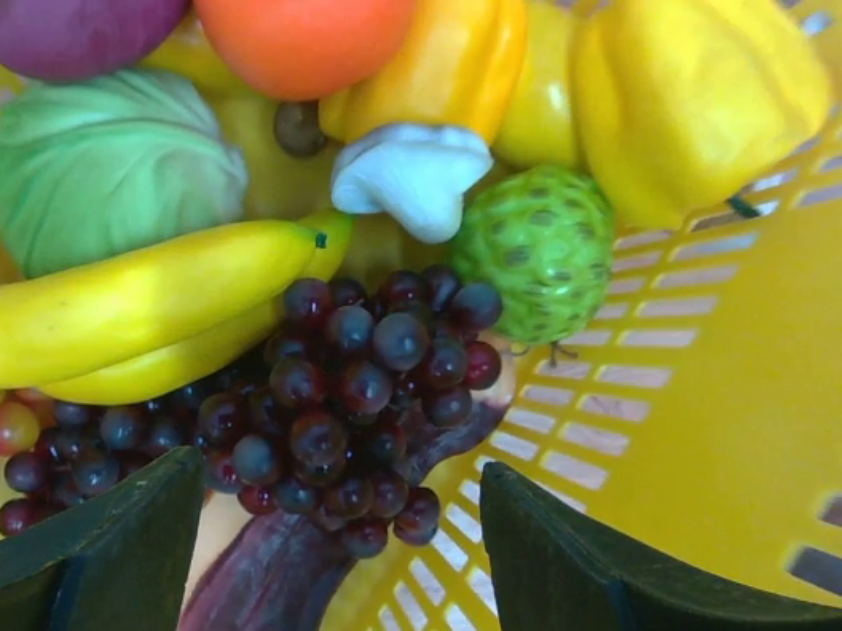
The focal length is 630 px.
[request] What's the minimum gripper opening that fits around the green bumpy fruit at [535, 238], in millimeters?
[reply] The real width of the green bumpy fruit at [535, 238] is roughly 57 millimeters.
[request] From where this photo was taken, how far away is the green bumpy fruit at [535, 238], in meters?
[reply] The green bumpy fruit at [535, 238] lies at roughly 0.249 meters from the camera.
